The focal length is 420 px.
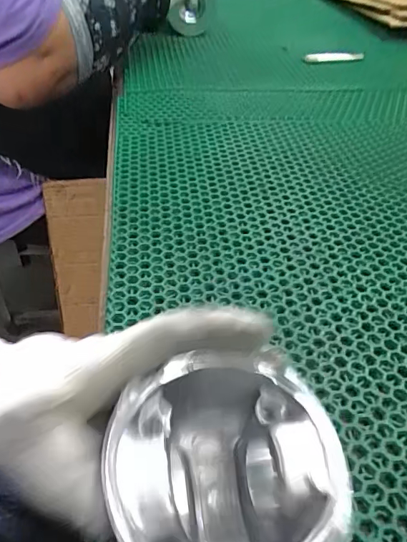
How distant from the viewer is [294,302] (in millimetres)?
337

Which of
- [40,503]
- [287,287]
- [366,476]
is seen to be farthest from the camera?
[287,287]

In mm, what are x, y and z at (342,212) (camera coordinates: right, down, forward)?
(139, -55, 432)

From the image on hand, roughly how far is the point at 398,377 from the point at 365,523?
0.10m

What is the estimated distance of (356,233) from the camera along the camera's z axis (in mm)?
406

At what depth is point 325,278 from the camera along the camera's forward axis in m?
0.36

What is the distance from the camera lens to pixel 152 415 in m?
0.18

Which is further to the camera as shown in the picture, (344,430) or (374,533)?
(344,430)

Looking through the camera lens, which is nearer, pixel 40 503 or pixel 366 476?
pixel 40 503

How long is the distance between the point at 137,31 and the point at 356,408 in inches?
25.27

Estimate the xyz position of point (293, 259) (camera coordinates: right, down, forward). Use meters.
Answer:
(0.079, -0.007, 0.374)

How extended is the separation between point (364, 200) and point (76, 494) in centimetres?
40.2

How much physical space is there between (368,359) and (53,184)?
63.6 centimetres

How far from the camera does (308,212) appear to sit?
0.43 meters

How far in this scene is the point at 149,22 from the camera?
0.69 m

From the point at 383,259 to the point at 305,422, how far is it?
248 mm

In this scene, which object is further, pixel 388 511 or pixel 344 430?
pixel 344 430

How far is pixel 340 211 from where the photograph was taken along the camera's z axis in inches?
17.08

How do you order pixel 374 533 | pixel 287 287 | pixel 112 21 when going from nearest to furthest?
pixel 374 533, pixel 287 287, pixel 112 21

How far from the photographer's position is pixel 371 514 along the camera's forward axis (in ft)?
0.72

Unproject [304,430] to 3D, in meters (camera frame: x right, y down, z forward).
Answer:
(0.042, 0.067, 0.169)

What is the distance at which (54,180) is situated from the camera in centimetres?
76.0

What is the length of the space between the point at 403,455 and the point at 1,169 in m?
0.71
